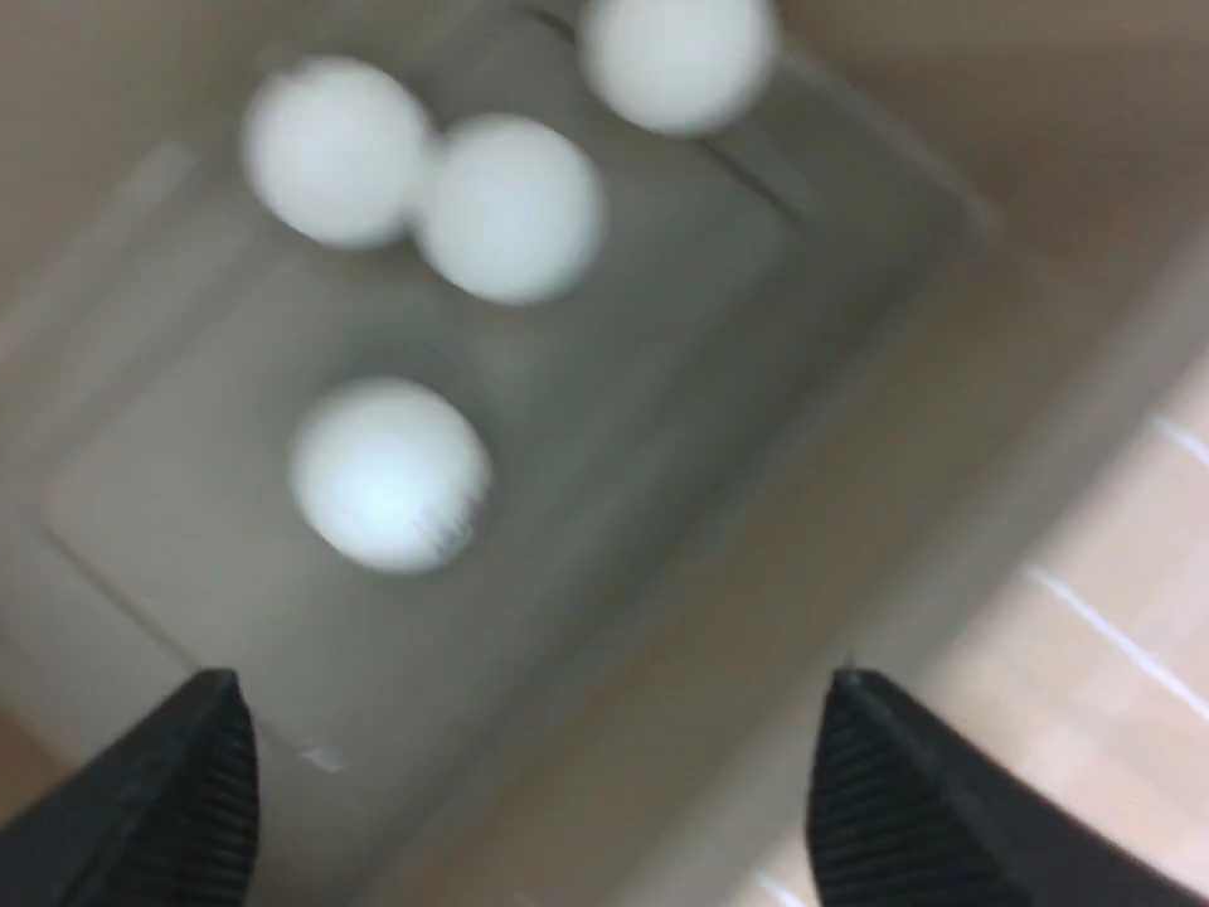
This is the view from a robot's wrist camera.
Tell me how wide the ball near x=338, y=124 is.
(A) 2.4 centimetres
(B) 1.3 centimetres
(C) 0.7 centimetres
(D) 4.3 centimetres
(D)
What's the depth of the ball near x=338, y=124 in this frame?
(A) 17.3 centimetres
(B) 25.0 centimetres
(B)
